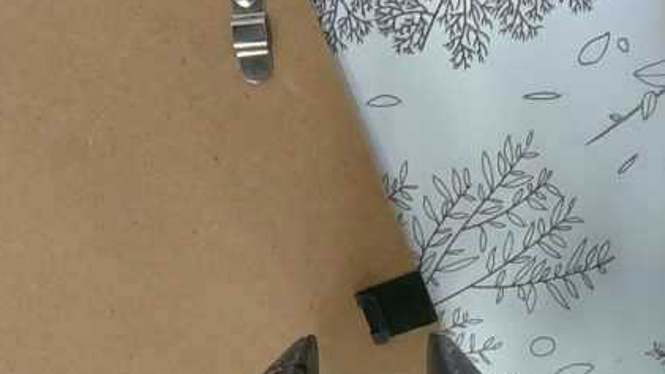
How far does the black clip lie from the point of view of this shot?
Around 6.3 inches
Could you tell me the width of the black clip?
Around 0.7 inches
